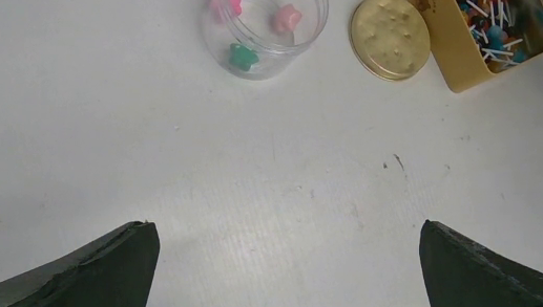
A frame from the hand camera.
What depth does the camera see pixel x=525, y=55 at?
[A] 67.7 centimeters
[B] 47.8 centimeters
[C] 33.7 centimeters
B
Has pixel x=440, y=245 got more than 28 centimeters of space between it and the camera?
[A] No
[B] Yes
A
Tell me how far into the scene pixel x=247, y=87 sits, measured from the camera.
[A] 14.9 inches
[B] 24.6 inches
A
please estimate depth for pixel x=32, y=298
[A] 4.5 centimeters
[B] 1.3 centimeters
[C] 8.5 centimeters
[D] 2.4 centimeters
C
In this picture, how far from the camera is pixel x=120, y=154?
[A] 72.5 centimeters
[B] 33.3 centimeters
B
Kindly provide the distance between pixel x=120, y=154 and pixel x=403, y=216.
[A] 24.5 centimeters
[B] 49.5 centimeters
A
